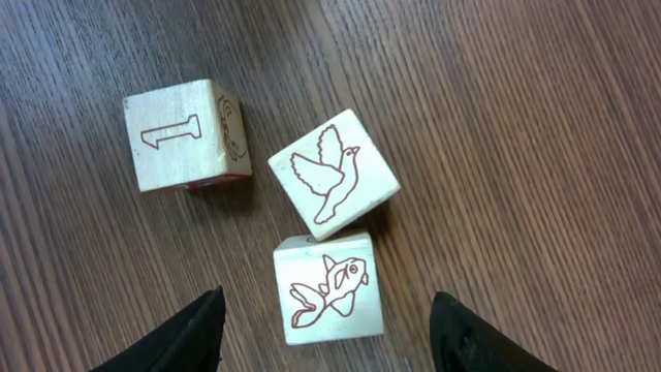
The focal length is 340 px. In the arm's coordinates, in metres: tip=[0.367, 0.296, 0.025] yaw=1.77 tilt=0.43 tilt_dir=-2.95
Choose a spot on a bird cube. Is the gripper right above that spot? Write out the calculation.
Bird cube: pixel (334, 174)
Going straight down, the gripper lands at: (326, 304)
Gap right in the picture ≈ 0.001 m
Gap up in the picture ≈ 0.037 m
Picture right, in the arm's axes = (cos(yaw), sin(yaw)) = (cos(1.77), sin(1.77)) = (-0.198, 0.980)
Picture up, in the arm's axes = (-sin(yaw), cos(yaw)) = (-0.980, -0.198)
Move = gap right * picture right + gap up * picture up = 0.001 * (-0.198, 0.980) + 0.037 * (-0.980, -0.198) = (-0.036, -0.006) m
Target = tip + move = (0.367, 0.296) + (-0.036, -0.006) = (0.331, 0.290) m
Distance to move = sqrt((-0.036)^2 + (-0.006)^2) = 0.036 m
Lined up (within 0.02 m)? 0.036 >= 0.02, so no
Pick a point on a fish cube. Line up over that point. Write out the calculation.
Fish cube: pixel (326, 269)
Going straight down, the gripper lands at: (326, 304)
Gap right in the picture ≈ 0.000 m
Gap up in the picture ≈ 0.010 m
Picture right, in the arm's axes = (cos(yaw), sin(yaw)) = (cos(1.77), sin(1.77)) = (-0.198, 0.980)
Picture up, in the arm's axes = (-sin(yaw), cos(yaw)) = (-0.980, -0.198)
Move = gap right * picture right + gap up * picture up = 0.000 * (-0.198, 0.980) + 0.010 * (-0.980, -0.198) = (-0.010, -0.002) m
Target = tip + move = (0.367, 0.296) + (-0.010, -0.002) = (0.357, 0.294) m
Distance to move = sqrt((-0.010)^2 + (-0.002)^2) = 0.010 m
Lined up already (within 0.02 m)? 0.010 < 0.02, so yes
